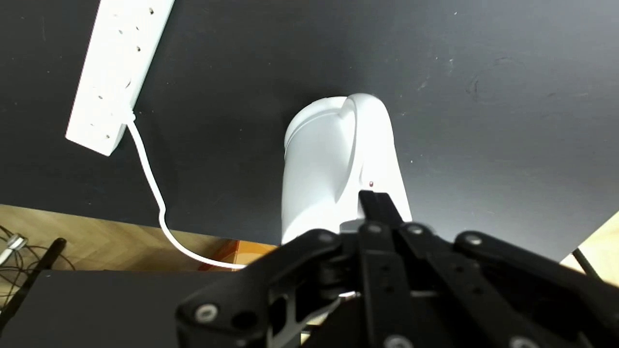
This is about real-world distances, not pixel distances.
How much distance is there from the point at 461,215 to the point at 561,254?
8.74 inches

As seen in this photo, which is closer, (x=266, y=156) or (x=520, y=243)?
(x=266, y=156)

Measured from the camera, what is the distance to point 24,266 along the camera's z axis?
182.5 centimetres

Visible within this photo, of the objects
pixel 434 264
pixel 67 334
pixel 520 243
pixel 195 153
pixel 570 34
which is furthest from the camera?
pixel 67 334

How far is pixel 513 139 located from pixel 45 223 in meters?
2.00

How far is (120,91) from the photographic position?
364 mm

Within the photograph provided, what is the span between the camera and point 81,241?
179.0 centimetres

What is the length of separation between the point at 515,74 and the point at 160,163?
45.2cm

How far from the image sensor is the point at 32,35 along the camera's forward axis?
37.2cm

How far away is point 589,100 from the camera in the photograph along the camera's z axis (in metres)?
0.43

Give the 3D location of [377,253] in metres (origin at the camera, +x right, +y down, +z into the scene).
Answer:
(0.020, 0.023, 0.105)

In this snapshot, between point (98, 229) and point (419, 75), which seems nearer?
point (419, 75)

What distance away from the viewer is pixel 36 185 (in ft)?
1.65

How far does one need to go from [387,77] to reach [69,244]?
77.80 inches

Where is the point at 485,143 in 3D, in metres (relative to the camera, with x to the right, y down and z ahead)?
(0.229, -0.042, 0.465)

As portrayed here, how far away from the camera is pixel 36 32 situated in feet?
1.22

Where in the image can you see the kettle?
(314,164)

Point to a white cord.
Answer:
[157,194]

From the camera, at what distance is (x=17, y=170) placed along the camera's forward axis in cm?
48.6
